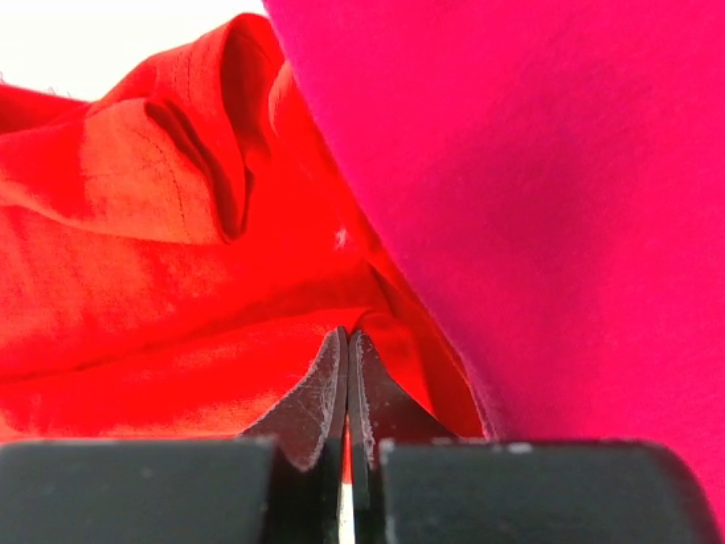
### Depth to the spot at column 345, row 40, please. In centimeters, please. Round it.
7 centimeters

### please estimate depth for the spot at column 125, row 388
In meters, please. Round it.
0.25 meters

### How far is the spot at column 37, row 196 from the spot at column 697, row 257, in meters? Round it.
0.23 meters

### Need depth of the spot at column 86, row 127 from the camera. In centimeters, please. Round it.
20 centimeters

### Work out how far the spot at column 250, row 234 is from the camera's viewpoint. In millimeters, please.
219 millimeters

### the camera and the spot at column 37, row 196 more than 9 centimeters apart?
Yes

